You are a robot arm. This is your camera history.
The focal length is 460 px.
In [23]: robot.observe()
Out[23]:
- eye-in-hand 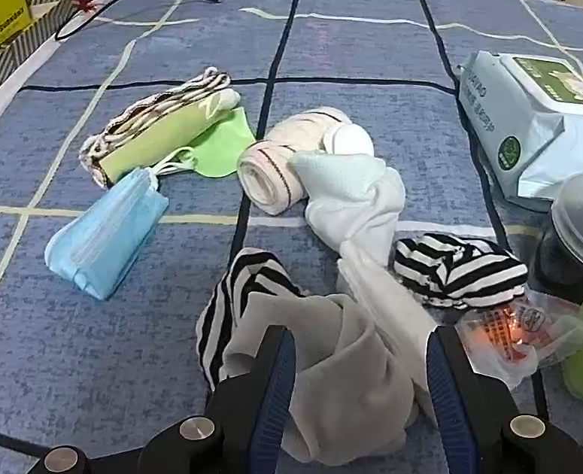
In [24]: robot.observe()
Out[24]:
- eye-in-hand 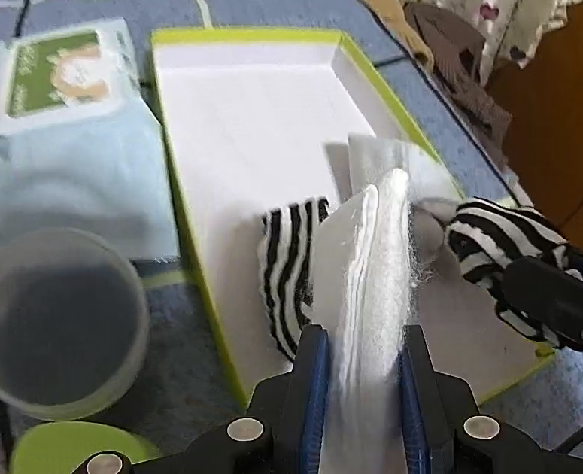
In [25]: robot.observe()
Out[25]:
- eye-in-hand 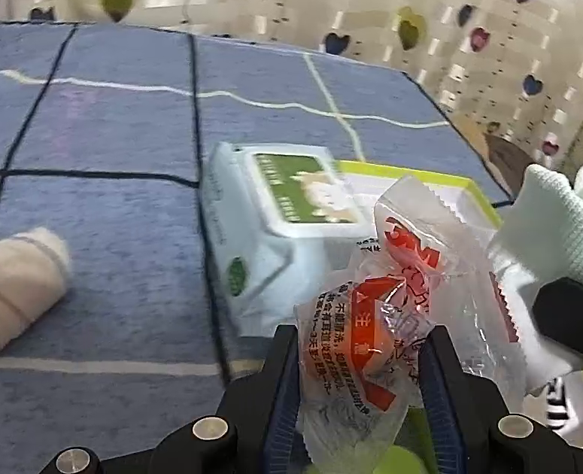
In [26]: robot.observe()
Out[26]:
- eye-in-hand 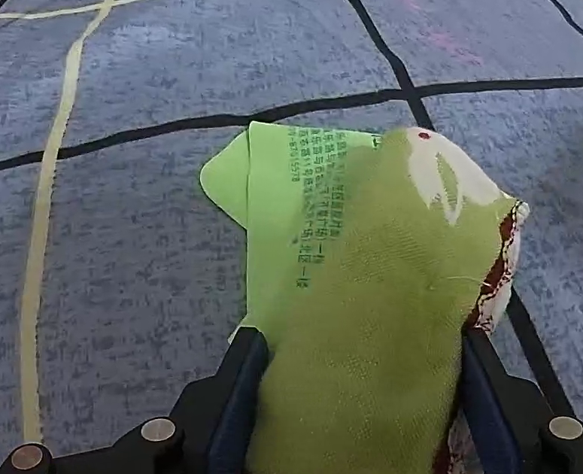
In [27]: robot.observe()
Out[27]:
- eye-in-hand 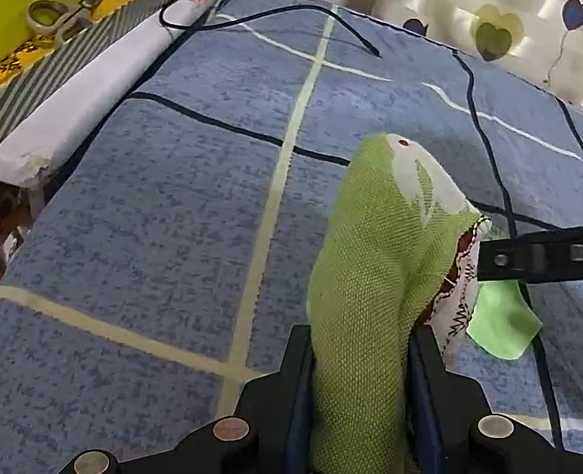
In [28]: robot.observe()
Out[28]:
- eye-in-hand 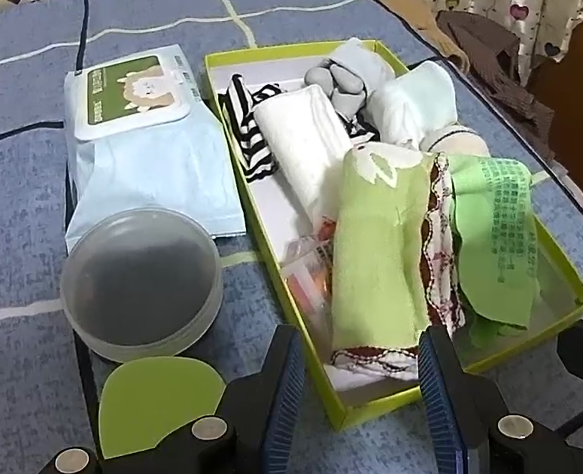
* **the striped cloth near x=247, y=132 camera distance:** 29.2 centimeters
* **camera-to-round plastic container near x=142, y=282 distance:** 18.2 centimeters
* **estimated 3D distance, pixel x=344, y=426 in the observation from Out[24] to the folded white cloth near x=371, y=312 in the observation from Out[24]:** 2.9 centimeters
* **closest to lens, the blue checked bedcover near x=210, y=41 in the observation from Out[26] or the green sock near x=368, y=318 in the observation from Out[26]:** The green sock
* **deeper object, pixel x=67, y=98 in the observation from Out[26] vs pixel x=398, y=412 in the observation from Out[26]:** Pixel x=67, y=98 in the observation from Out[26]
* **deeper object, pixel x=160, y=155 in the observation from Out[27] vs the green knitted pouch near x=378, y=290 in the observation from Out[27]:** Pixel x=160, y=155 in the observation from Out[27]
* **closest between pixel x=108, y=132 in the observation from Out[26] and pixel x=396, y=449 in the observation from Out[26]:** Pixel x=396, y=449 in the observation from Out[26]
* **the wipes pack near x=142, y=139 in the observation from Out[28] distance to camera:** 21.8 centimeters
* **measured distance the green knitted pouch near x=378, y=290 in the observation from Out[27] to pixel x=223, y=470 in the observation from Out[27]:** 5.9 centimeters
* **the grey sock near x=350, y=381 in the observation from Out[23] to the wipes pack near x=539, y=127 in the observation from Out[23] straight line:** 21.1 centimeters
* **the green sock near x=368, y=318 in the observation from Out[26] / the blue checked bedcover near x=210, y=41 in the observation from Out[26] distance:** 18.5 centimeters
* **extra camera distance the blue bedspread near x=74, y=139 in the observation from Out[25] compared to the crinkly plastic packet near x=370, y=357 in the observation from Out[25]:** 25.9 centimeters
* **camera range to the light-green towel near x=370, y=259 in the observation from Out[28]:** 19.0 centimeters
